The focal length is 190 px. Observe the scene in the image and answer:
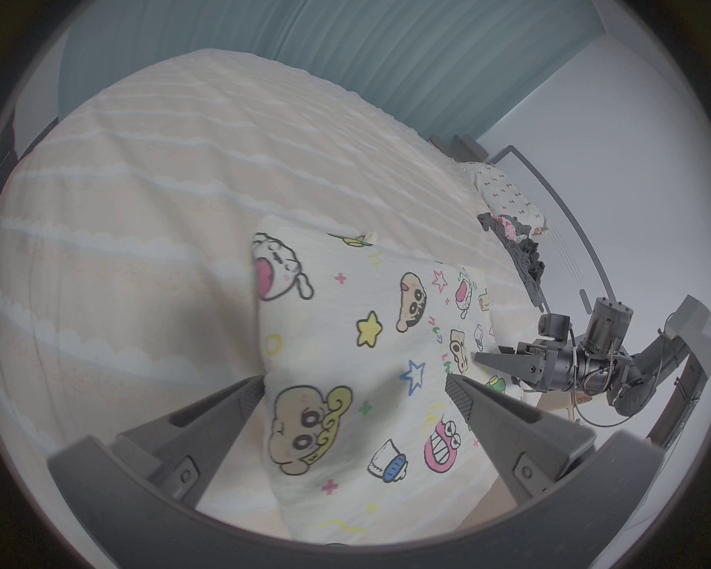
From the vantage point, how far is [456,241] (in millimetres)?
383

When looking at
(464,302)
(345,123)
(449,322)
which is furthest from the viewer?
(345,123)

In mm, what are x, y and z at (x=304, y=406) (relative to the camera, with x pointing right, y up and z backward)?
(-25, -61, -84)

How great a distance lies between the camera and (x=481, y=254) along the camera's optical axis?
449 mm

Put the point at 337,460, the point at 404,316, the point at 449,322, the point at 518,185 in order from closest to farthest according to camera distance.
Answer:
the point at 337,460 < the point at 404,316 < the point at 449,322 < the point at 518,185

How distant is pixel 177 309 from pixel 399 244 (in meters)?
0.244

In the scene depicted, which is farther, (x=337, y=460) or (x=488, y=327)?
(x=488, y=327)

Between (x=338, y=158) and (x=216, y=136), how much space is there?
18.4cm

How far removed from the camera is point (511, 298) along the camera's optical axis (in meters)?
0.471

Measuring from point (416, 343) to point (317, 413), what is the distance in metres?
0.087

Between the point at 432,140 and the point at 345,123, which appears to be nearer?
the point at 345,123

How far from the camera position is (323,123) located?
327 mm

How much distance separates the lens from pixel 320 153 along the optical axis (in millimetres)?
258

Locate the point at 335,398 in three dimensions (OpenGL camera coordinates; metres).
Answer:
(-0.010, -0.059, -0.091)

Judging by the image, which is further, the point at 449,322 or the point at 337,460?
the point at 449,322

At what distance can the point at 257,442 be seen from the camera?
0.083 meters

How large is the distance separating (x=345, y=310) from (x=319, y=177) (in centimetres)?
19.7

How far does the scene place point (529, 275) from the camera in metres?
0.716

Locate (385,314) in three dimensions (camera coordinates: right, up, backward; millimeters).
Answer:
(22, -21, -129)

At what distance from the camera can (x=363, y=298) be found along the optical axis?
0.123 metres

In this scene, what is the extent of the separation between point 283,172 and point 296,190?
3.4 cm

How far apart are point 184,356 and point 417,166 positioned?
2.147 feet

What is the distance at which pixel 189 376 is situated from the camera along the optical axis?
8.3 centimetres
